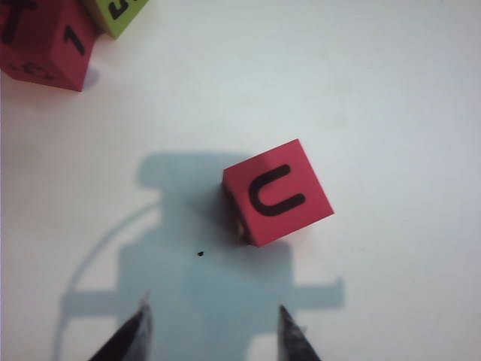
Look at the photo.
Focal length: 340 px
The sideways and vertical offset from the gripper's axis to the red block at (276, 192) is 2.5 cm to the right and 3.0 cm down.
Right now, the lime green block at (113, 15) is 22.4 cm from the gripper tips.
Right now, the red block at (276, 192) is 11.3 cm from the gripper tips.
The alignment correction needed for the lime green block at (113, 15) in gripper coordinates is 8.7 cm to the left and 5.4 cm up.
